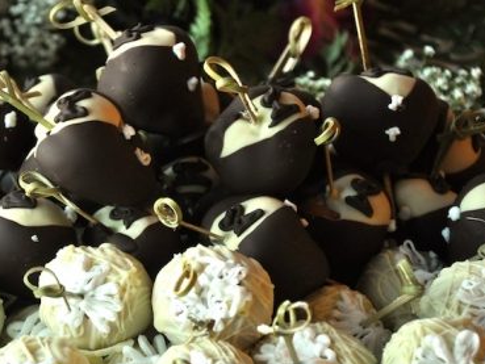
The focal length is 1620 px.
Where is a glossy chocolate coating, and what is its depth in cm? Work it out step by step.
Position in the image: (93, 155)
Edges: (47, 114), (150, 203)
Apparent span = sqrt((150 - 47)^2 + (203 - 114)^2) = 136 px
True span ≈ 4.7 cm
Depth = focal length * true span / apparent span = 1620 * 4.7 / 136 = 56.0 cm
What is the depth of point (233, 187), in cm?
57.4
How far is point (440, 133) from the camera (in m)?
0.62
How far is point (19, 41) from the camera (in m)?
0.78
